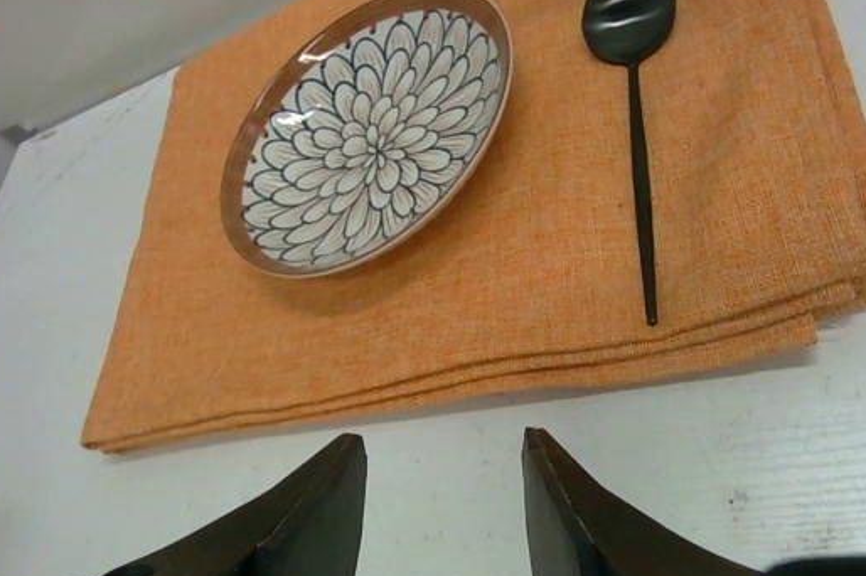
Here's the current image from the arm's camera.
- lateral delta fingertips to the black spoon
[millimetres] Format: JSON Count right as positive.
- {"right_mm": 90}
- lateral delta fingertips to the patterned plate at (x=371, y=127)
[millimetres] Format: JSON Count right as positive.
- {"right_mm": -54}
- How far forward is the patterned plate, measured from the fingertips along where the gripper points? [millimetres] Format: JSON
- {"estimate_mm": 303}
